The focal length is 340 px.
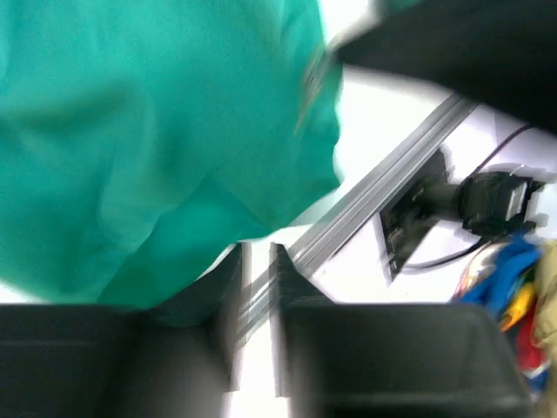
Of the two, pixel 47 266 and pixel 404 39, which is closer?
pixel 404 39

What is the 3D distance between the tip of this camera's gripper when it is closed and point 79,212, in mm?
117

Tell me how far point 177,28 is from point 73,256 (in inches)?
6.03

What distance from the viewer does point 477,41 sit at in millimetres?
86

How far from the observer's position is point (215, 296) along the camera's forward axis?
8.7 cm

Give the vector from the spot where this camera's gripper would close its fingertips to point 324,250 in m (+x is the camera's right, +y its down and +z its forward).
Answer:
(0.062, 0.025, 0.224)

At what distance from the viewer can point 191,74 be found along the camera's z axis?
0.738 ft

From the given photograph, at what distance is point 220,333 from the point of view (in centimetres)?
7.7

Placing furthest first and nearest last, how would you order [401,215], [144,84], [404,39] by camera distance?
1. [401,215]
2. [144,84]
3. [404,39]

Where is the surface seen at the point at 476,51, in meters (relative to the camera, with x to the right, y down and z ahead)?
(0.054, -0.043, 0.090)

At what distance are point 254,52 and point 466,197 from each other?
1.066ft

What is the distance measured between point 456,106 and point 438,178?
5.95 inches

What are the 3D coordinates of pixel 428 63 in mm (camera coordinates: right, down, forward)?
(45, -43, 97)

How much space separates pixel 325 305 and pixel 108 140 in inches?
8.02

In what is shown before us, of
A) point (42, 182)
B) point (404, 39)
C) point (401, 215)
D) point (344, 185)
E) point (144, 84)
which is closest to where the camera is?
point (404, 39)

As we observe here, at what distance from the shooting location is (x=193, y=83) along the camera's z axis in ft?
0.744

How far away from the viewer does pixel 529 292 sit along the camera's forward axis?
58.9 cm

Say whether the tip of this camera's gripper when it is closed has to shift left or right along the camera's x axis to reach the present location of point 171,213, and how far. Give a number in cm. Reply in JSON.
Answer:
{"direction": "left", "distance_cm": 6.1}

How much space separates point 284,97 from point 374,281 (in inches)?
11.20

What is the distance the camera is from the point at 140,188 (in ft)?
0.695

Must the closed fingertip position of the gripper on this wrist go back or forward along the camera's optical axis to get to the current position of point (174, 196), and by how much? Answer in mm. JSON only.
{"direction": "forward", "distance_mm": 79}

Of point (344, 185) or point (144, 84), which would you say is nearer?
point (144, 84)

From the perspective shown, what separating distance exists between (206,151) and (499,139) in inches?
25.80

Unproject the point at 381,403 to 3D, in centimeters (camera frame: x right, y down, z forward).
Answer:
(0.9, 1.7, 2.9)

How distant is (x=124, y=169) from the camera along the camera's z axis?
8.19 inches

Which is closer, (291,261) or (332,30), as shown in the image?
(291,261)

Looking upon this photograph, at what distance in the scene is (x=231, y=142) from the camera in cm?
24.7
